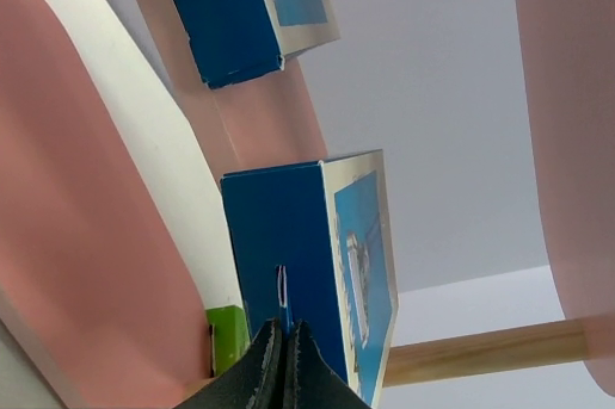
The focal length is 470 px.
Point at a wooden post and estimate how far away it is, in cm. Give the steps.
Location: (546, 344)
Endpoints: (480, 334), (486, 373)
Size in pixels = sqrt((486 - 480)**2 + (373 - 334)**2) = 39 px
Physical size ~ 2.8 cm
Distance from the camera = focal length * physical size / size in pixels = 470 * 2.8 / 39 = 33.7 cm
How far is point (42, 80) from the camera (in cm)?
32.5
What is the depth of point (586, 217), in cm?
25.1
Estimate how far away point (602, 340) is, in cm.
27.0
